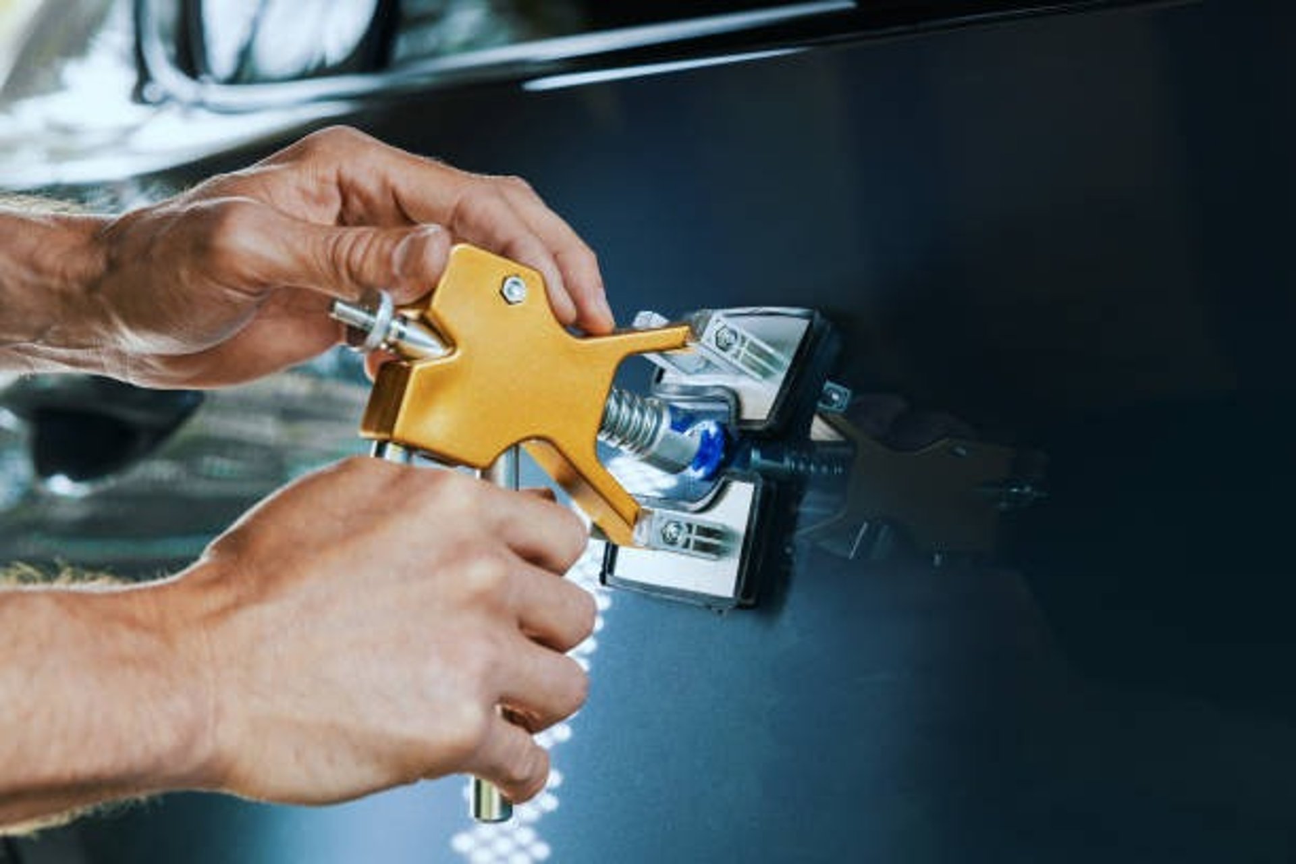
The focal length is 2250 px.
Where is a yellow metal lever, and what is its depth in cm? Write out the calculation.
Position in the image: (511, 383)
Edge pixels: (405, 312), (638, 504)
Size in pixels = sqrt((638 - 405)^2 + (504 - 312)^2) = 302 px
Physical size: about 8.1 cm
Depth = focal length * physical size / size in pixels = 2250 * 8.1 / 302 = 60.3 cm
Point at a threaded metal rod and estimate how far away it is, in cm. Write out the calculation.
Position in the image: (646, 432)
Edge pixels: (605, 404), (691, 463)
Size in pixels = sqrt((691 - 605)^2 + (463 - 404)^2) = 104 px
Physical size: about 3.1 cm
Depth = focal length * physical size / size in pixels = 2250 * 3.1 / 104 = 67.1 cm
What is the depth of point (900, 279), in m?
0.68
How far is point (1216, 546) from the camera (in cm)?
61.2
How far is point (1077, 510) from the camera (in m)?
0.63
